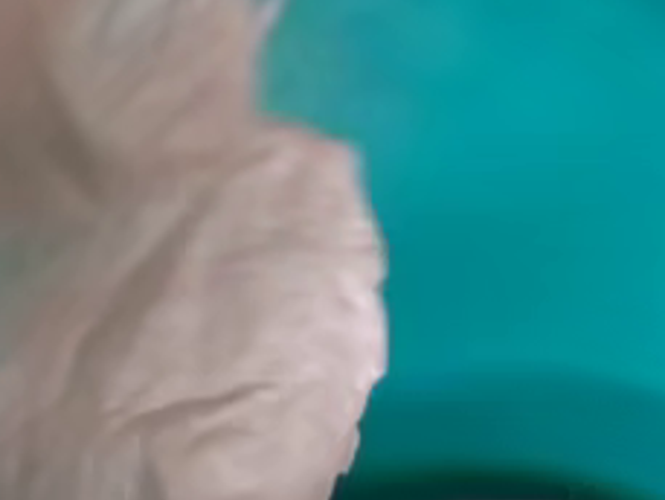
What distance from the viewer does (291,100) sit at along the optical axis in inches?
5.54

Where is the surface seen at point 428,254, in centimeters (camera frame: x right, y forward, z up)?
(1.4, 15.3, -0.1)

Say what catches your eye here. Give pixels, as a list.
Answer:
- crumpled napkin (161, 408)

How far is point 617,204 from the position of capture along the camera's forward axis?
161mm

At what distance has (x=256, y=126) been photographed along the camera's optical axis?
5.34 inches

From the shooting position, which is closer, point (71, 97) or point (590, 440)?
point (71, 97)

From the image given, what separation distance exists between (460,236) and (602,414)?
0.042 metres

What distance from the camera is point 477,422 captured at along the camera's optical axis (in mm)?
162

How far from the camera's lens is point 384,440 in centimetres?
15.7

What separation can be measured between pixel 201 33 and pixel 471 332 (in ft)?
0.215

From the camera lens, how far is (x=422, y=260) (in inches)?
6.02

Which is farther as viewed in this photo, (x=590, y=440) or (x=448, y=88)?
(x=590, y=440)

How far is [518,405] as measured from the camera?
0.164m

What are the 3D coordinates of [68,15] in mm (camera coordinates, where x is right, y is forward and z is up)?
(-36, 124, 32)

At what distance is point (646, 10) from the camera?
0.155 metres

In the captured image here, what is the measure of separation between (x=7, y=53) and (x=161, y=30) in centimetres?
2.1
